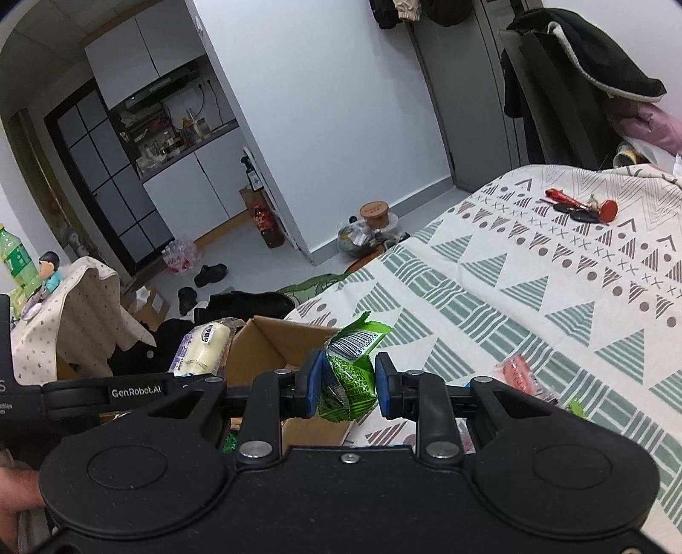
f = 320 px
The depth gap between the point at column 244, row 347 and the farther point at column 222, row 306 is 74.0 cm.
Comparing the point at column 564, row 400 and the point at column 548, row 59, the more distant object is the point at column 548, row 59.
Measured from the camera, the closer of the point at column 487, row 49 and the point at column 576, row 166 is the point at column 576, row 166.
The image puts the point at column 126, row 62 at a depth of 160.6 cm.
